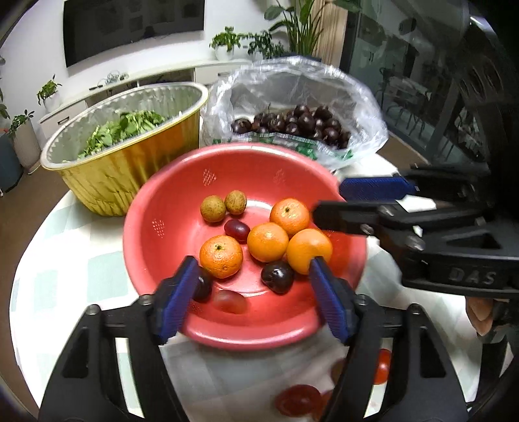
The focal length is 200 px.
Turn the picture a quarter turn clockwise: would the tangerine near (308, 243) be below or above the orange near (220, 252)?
below

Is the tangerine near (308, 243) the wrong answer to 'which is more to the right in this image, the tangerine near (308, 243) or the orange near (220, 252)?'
no

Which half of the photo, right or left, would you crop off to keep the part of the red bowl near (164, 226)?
right

